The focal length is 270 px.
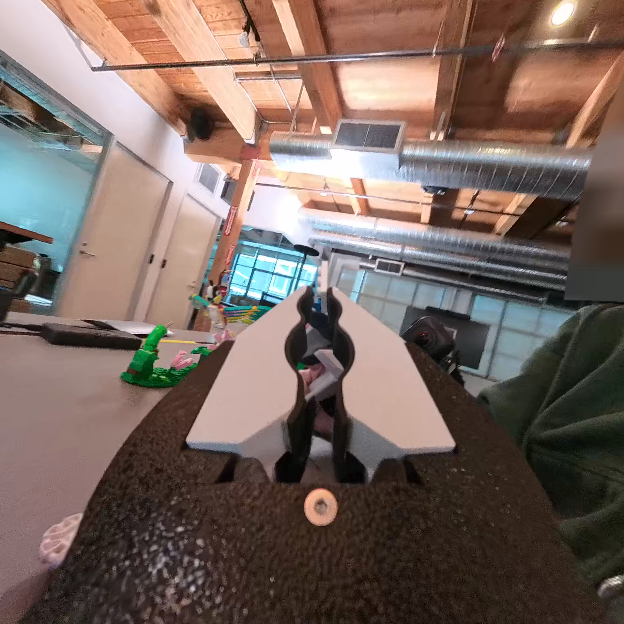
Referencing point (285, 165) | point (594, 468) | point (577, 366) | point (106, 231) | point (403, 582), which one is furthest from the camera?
point (106, 231)

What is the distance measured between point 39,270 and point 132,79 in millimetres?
2603

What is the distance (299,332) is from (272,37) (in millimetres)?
3870

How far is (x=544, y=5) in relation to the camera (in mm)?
1948

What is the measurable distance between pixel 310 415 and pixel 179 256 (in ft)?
17.42

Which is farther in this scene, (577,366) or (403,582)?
(577,366)

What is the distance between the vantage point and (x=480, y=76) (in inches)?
99.82

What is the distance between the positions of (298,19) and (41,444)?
124.42 inches

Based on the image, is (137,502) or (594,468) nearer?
(137,502)

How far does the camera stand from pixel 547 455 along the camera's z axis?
0.27m

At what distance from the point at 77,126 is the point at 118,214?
0.99 meters

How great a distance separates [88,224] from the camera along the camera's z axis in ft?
11.69

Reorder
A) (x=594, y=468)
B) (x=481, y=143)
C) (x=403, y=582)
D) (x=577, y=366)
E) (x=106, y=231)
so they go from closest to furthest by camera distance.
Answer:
(x=403, y=582)
(x=594, y=468)
(x=577, y=366)
(x=481, y=143)
(x=106, y=231)

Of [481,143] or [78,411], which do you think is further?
[481,143]

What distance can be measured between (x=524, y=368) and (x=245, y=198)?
4284 mm

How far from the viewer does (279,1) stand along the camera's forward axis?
210.9 centimetres

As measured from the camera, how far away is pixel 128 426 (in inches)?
9.82

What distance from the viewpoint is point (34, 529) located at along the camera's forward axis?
0.14 m

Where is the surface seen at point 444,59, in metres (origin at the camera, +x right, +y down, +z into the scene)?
(1.036, -1.964, 2.146)

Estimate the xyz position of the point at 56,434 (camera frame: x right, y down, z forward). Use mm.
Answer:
(-193, 93, 211)

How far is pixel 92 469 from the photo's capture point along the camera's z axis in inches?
7.32

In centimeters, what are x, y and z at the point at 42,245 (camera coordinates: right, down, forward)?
(-316.9, -78.0, 333.1)

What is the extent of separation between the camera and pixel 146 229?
425.9cm
